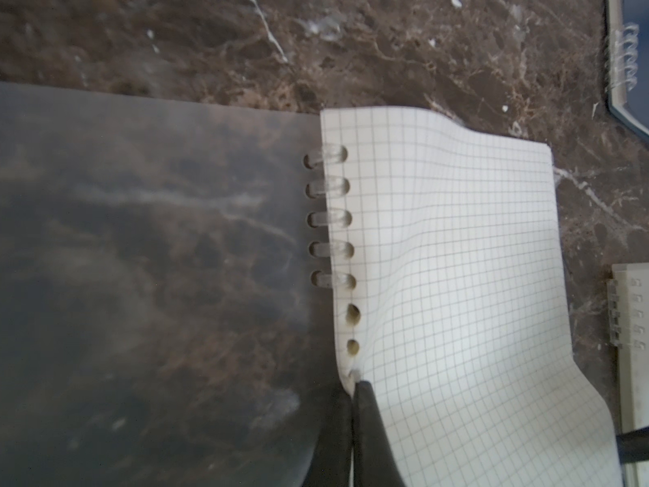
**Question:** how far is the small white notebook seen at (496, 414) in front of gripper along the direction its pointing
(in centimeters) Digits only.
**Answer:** 1.4

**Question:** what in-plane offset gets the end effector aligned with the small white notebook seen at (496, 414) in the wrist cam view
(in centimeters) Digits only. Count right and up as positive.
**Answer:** (6.6, -3.2)

